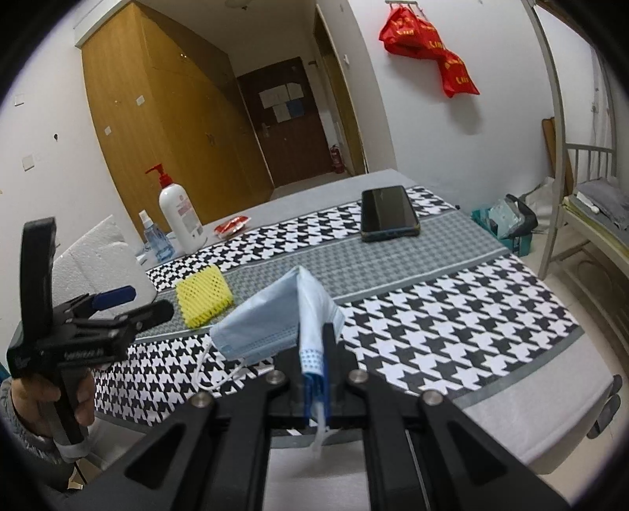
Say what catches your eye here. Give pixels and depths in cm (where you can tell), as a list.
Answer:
- phone (389, 214): 31.2 cm
- yellow foam net (203, 295)
- light blue face mask (275, 315): 16.0 cm

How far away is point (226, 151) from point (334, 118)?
1.650 metres

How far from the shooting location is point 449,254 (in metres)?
0.229

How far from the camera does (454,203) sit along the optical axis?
1.329m

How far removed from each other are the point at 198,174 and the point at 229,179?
58.5 cm

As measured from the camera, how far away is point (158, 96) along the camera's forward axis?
1018 mm

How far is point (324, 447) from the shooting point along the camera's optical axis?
0.389 ft

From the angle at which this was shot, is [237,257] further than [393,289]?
Yes

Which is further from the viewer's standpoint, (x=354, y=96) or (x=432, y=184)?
(x=354, y=96)

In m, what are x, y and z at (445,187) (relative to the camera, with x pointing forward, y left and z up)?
(1.272, -0.805, 0.492)

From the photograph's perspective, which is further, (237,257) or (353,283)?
(237,257)

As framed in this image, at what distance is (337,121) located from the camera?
8.891 ft

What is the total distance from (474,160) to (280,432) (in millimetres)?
1641

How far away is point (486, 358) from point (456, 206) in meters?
1.508

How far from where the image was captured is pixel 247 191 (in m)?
2.528

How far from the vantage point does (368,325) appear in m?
0.192

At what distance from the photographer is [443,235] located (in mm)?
260

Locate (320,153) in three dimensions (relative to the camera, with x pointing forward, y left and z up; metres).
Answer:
(3.567, -0.081, 1.829)
